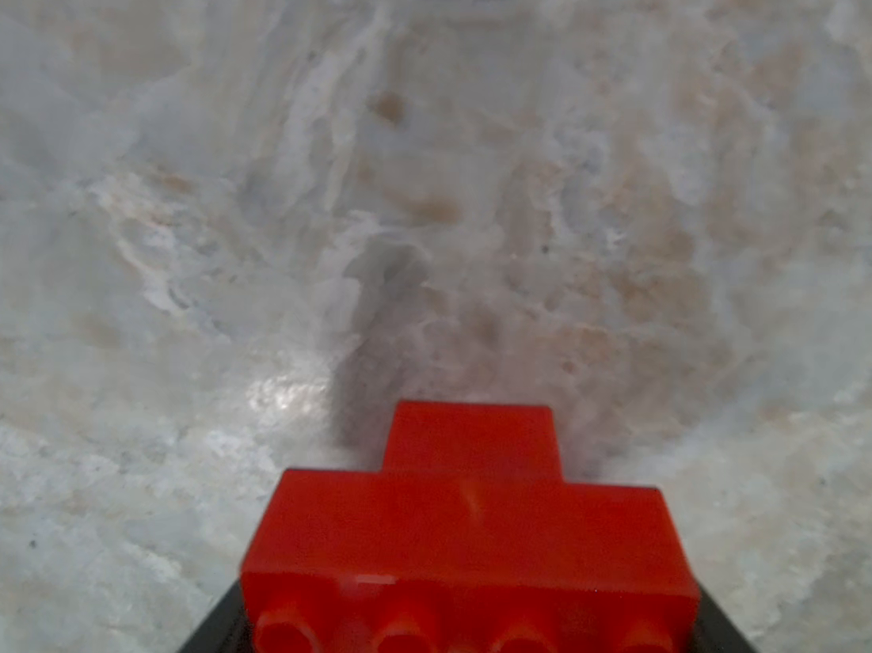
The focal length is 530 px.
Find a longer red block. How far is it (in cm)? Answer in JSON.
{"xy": [459, 590], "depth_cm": 7.1}
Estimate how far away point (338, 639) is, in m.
0.075
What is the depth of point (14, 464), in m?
0.118
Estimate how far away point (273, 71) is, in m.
0.086
